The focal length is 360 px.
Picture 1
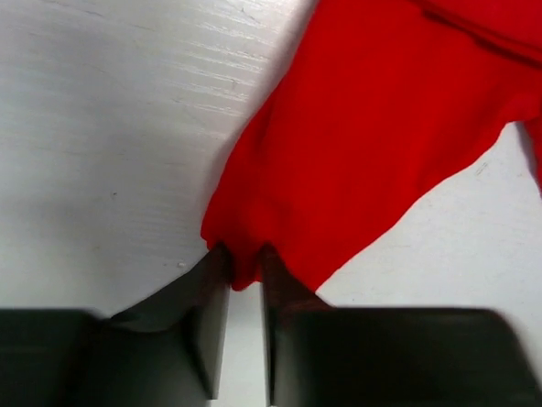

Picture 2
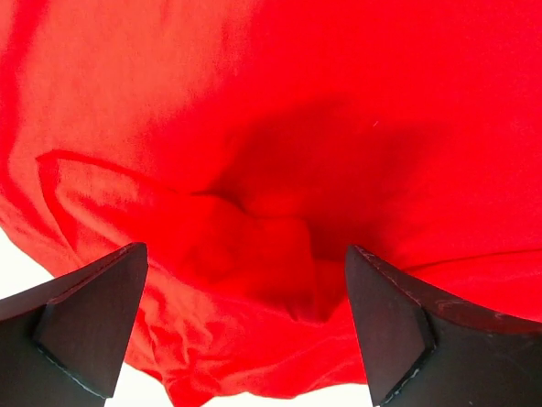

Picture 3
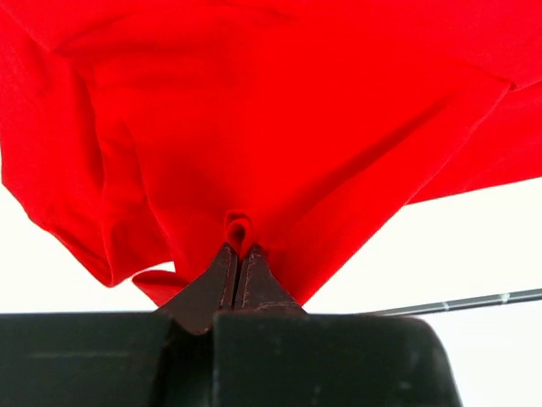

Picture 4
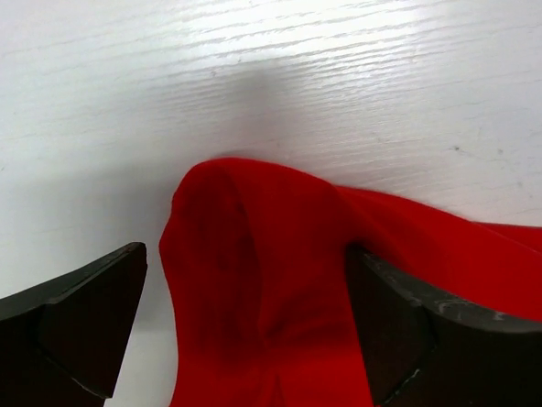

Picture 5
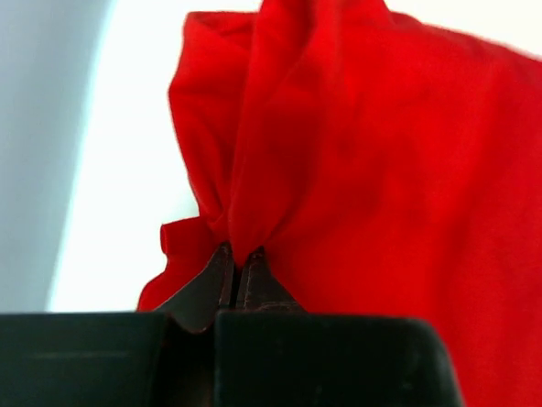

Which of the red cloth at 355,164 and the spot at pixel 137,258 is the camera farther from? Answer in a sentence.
The spot at pixel 137,258, it's more distant.
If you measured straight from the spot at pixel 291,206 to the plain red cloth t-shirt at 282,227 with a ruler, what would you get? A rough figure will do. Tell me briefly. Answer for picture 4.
Approximately 9 millimeters.
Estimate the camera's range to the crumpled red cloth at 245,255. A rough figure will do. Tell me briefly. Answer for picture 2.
184 millimeters from the camera.
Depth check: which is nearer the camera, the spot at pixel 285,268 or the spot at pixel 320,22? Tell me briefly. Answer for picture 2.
Looks like the spot at pixel 320,22.
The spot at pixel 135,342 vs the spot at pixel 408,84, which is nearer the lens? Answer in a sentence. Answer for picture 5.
The nearer one is the spot at pixel 135,342.
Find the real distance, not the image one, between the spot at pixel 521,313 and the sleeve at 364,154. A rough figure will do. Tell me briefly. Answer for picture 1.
approx 207 millimeters
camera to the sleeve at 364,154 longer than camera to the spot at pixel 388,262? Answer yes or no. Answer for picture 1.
No
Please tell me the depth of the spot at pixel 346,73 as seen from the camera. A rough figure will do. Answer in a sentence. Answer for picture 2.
The depth is 148 millimeters.
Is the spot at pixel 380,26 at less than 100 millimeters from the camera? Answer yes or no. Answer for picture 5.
No
